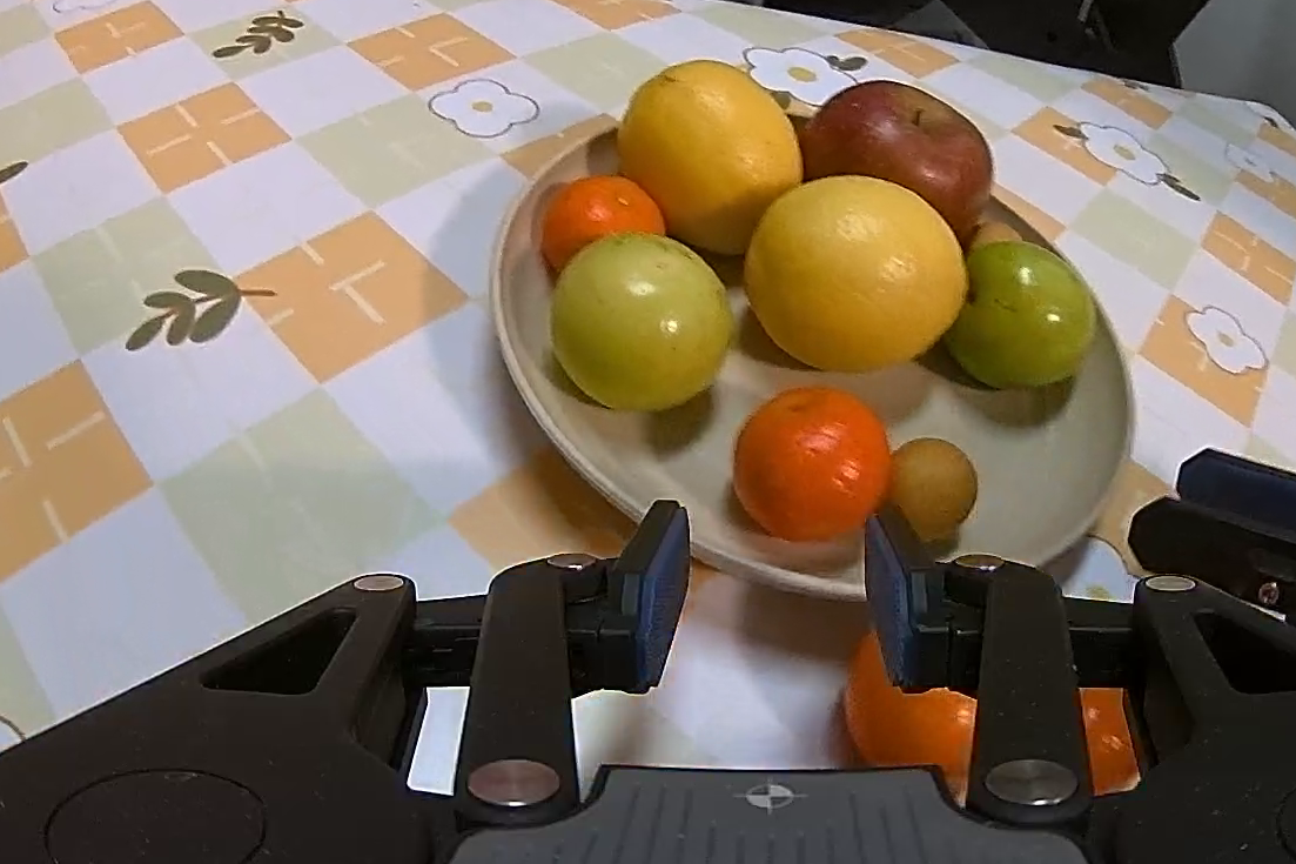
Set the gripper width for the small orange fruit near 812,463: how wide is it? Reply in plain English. The breadth of the small orange fruit near 812,463 is about 1.5 inches.
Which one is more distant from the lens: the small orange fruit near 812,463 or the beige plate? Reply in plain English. Between the beige plate and the small orange fruit near 812,463, the one that lies farther from the camera is the beige plate.
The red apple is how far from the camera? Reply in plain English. The distance between the lens and the red apple is 10.7 inches.
